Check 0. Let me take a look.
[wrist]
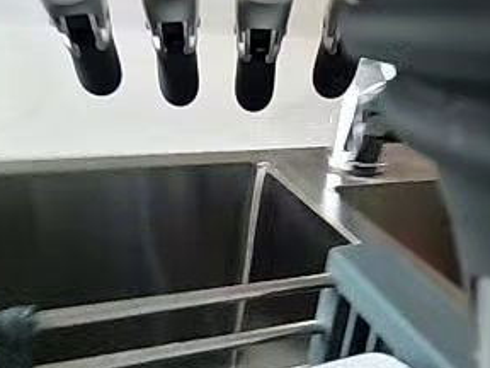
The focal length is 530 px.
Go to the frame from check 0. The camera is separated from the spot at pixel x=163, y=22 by 178mm.
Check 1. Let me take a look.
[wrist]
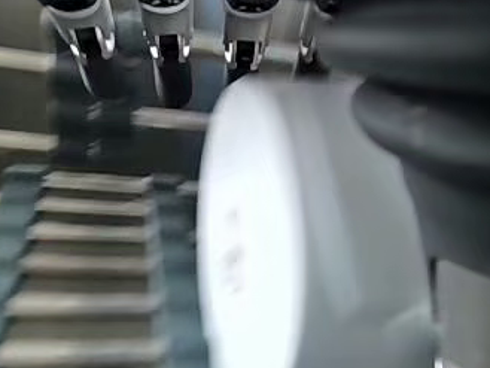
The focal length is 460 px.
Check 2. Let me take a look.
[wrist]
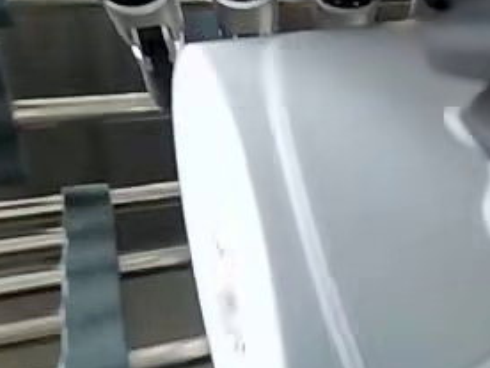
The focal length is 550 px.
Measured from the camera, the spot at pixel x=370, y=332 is 74mm away.
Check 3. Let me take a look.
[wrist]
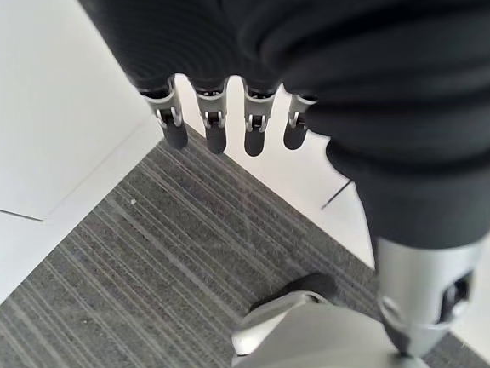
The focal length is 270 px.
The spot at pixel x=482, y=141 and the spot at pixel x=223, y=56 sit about 65mm from each other.
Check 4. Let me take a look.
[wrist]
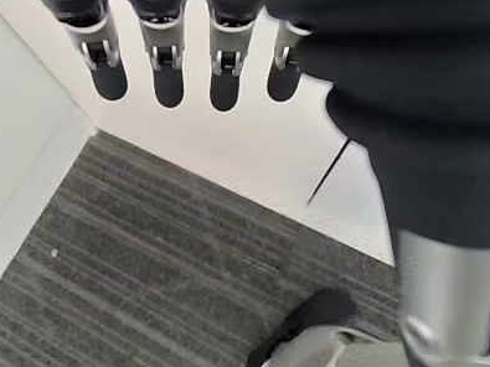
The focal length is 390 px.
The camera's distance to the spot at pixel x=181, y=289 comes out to 613mm.
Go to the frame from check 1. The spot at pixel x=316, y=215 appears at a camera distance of 86mm.
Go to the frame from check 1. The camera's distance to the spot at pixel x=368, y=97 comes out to 62mm.
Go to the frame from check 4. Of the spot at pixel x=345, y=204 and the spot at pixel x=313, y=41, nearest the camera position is the spot at pixel x=313, y=41.
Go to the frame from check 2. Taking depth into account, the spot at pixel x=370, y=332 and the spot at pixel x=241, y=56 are 49mm apart.
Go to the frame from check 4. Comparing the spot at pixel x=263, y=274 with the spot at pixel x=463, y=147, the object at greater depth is the spot at pixel x=263, y=274.
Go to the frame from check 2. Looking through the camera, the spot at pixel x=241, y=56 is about 93mm away.
